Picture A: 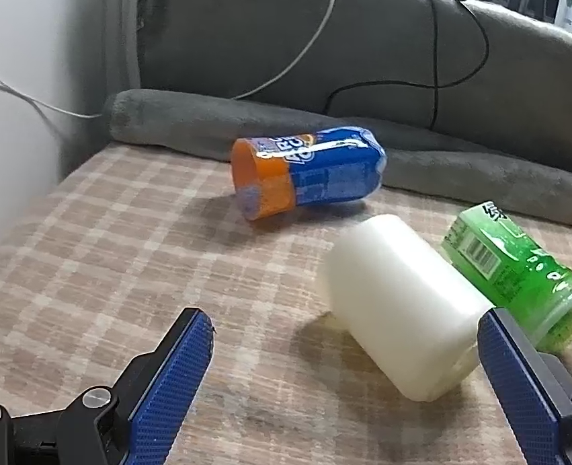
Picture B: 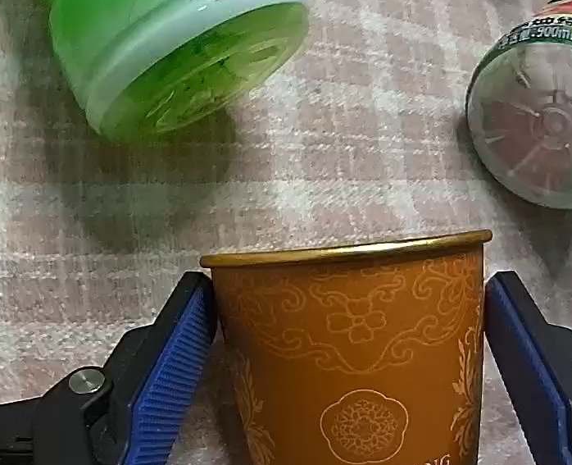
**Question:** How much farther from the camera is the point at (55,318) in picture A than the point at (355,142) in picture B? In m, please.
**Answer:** 0.054 m

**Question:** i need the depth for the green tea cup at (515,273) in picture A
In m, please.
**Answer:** 0.246 m

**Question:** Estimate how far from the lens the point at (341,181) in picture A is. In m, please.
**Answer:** 0.340 m

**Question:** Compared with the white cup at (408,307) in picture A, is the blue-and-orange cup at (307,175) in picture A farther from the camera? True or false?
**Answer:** True

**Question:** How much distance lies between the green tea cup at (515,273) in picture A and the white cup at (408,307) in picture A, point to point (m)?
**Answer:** 0.100 m

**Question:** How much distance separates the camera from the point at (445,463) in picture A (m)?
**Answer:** 0.189 m

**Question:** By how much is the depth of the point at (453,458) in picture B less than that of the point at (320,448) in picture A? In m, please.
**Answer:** 0.093 m

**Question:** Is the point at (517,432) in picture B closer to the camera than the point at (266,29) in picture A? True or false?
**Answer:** True

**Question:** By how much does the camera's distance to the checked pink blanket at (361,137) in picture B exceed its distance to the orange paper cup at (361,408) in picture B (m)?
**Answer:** 0.093 m

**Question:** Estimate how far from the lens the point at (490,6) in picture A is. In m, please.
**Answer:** 0.341 m

